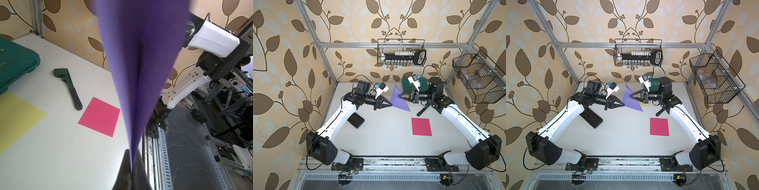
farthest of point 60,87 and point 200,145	Point 200,145.
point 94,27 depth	25.0 inches.
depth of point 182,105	33.0 inches.
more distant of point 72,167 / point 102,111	Point 102,111.
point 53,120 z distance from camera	15.2 inches.
